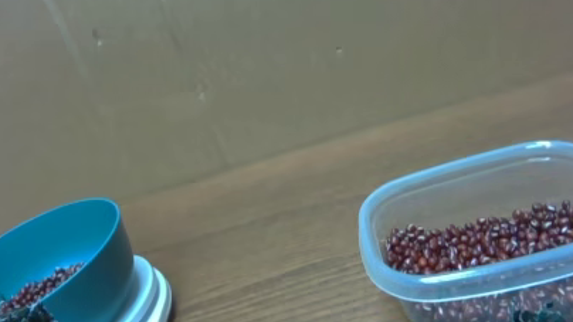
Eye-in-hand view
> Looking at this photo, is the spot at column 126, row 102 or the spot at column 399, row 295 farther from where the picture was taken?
the spot at column 126, row 102
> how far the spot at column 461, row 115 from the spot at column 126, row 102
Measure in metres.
0.438 m
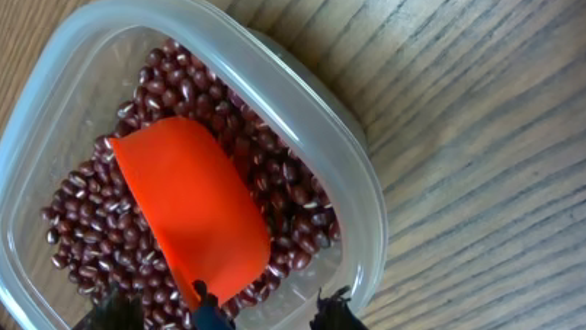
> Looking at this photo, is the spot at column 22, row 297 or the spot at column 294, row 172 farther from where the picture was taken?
the spot at column 22, row 297
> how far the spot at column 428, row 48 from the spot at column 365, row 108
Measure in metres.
0.030 m
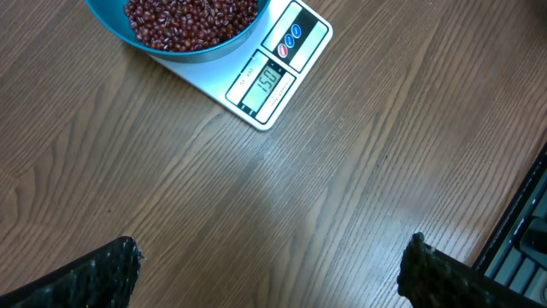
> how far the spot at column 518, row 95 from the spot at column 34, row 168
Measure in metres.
0.597 m
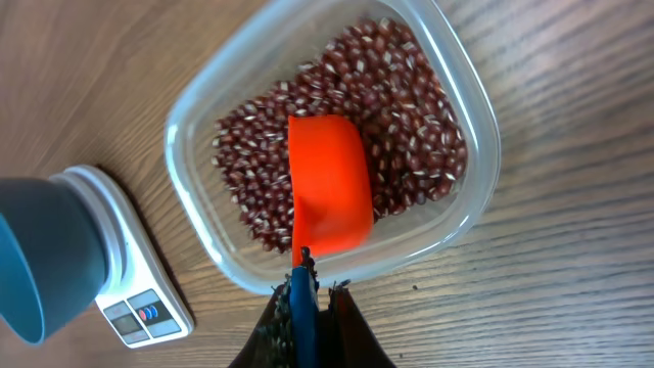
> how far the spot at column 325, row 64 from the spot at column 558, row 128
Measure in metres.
0.116 m
